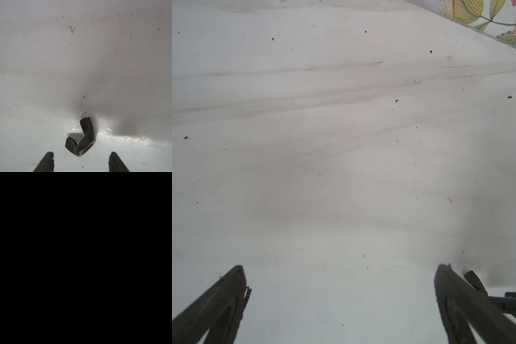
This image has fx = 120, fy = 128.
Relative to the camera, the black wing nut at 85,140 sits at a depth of 107 mm.
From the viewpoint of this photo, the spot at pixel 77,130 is 120 mm away.
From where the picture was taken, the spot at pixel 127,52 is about 93 mm away.
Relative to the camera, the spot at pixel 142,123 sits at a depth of 103 mm.
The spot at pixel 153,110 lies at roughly 98 mm from the camera.
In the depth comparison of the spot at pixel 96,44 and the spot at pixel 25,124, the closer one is the spot at pixel 96,44.
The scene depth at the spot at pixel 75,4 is 94 mm.
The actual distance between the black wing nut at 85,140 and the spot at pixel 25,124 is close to 71 mm.
